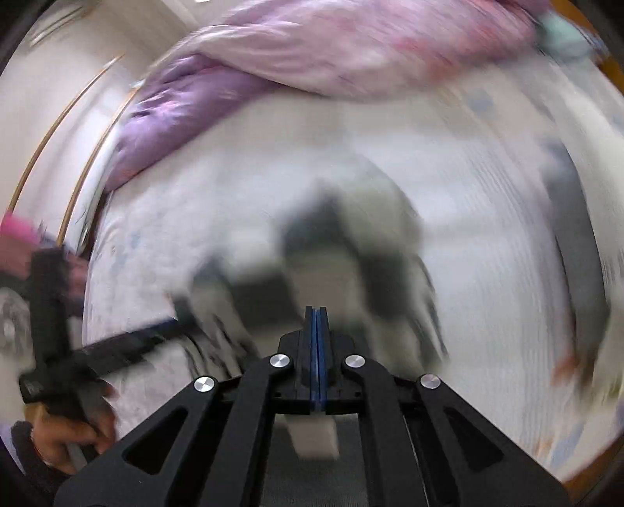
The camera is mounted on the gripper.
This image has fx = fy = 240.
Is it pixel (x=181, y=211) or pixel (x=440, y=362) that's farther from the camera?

Pixel (x=181, y=211) is the farther one.

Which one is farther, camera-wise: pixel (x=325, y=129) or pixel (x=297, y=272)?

pixel (x=325, y=129)

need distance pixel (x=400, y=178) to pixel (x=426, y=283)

About 144 mm, straight-line.

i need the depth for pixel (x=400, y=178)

294 mm, roughly.

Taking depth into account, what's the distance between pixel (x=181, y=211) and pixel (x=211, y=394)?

About 497 mm.

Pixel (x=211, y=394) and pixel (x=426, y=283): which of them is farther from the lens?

Pixel (x=426, y=283) is the more distant one.

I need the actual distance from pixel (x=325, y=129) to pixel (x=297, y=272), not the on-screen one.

Approximately 255 mm.

